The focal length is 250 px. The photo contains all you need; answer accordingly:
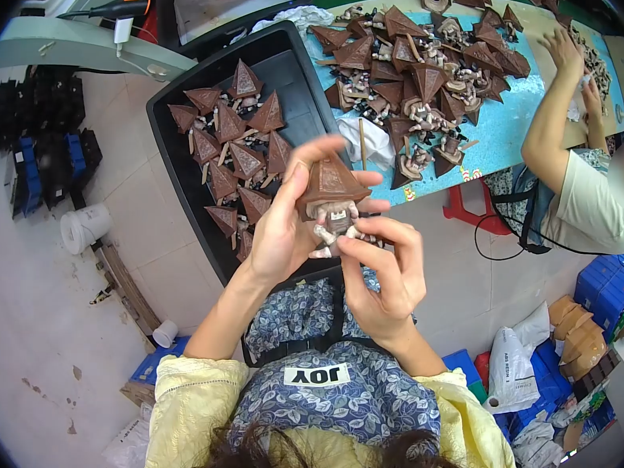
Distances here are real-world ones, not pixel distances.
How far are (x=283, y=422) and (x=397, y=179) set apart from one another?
419 mm

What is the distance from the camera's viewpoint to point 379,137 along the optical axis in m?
0.376

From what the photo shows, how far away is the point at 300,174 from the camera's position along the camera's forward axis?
0.191 m

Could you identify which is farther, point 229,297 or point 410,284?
point 229,297

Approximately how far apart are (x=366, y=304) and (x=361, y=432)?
0.376ft

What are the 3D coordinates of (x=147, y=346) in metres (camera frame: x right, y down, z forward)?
(-1.285, 0.866, 1.448)

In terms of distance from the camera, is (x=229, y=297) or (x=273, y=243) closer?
(x=273, y=243)

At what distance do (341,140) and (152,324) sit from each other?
6.207 ft

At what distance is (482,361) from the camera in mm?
1337

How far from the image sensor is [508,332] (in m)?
1.230

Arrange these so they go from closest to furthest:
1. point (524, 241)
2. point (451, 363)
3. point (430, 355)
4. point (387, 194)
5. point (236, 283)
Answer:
point (236, 283)
point (430, 355)
point (387, 194)
point (524, 241)
point (451, 363)

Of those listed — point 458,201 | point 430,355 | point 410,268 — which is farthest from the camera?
point 458,201

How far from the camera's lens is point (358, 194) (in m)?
0.198

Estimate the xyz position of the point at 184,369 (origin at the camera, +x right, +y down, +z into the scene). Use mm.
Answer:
(-158, 166, 239)

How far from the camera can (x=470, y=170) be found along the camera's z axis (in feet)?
1.408

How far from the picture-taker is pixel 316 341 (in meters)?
0.370

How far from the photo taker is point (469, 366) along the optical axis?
127.4 cm

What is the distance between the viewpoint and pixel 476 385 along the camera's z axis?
1076 mm

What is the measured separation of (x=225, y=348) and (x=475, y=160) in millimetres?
566

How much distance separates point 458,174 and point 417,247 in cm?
36.7

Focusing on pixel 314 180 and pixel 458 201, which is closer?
pixel 314 180

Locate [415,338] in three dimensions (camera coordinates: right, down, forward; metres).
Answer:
(0.121, 0.122, 0.250)

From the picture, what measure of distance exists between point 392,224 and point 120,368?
1.872 meters
